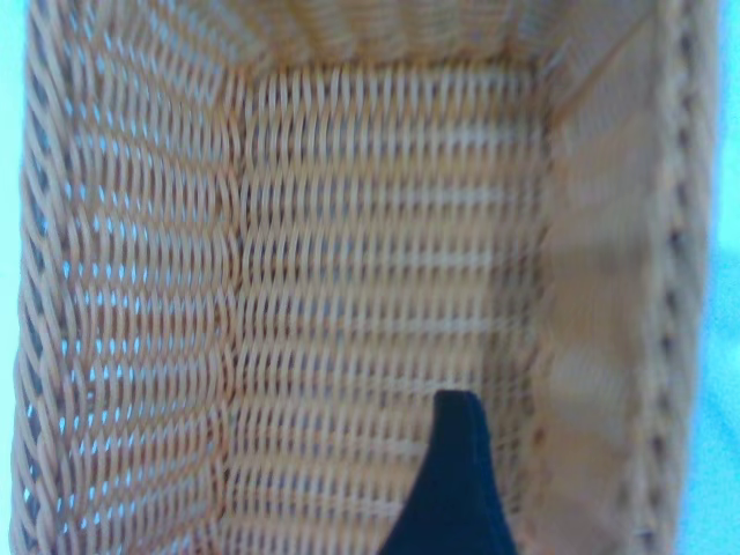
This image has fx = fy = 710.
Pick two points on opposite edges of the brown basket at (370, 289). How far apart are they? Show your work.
True size ≈ 19.2 cm
Edge pixels: (21, 277), (704, 277)
Apparent size = 704 - 21 = 683 px
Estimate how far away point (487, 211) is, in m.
0.28
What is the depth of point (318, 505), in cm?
28.9
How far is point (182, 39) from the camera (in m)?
0.26
